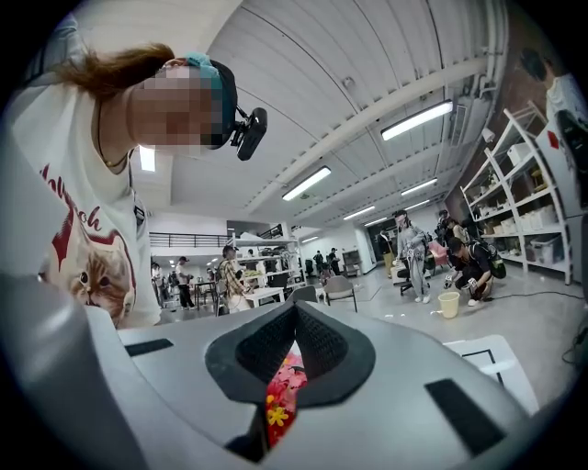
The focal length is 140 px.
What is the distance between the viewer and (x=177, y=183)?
215.5 cm

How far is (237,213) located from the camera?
12.467 ft

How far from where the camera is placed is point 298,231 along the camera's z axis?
5.154 m

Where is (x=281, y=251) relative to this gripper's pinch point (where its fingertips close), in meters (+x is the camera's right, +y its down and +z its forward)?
(-0.408, 0.469, 3.643)

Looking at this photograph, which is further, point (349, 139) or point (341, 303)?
point (341, 303)

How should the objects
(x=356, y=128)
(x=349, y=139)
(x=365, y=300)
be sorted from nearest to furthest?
(x=356, y=128) → (x=349, y=139) → (x=365, y=300)

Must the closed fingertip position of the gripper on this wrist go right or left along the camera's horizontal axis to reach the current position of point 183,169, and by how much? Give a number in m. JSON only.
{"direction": "left", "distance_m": 1.986}

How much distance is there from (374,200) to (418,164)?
221.9 centimetres

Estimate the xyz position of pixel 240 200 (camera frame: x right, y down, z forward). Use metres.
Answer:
(-1.469, -0.844, 3.405)

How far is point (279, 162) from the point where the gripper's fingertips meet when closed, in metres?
2.693

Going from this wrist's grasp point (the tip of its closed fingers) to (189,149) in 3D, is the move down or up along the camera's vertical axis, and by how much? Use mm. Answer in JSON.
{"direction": "up", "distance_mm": 1321}

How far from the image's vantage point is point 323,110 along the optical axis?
4.974 ft

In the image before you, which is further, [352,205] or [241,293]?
[352,205]

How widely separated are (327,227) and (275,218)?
2001 millimetres

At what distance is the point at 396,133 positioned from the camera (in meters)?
1.500

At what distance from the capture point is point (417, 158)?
2.455m

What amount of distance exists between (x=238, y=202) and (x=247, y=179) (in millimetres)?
1010

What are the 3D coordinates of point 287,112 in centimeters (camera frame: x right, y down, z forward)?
(-12.8, -159.3, 148.6)

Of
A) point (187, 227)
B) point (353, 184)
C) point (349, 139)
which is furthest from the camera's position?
point (187, 227)

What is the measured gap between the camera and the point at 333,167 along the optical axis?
9.303 feet

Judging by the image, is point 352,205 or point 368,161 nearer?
point 368,161

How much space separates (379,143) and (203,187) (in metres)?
3.717

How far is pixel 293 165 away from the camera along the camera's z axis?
2.466 meters

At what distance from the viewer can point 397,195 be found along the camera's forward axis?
4464 millimetres

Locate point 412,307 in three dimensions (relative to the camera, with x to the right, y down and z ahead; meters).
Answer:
(1.883, 1.219, 1.689)

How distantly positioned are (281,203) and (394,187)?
3.899 m

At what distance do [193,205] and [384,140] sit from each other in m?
4.510
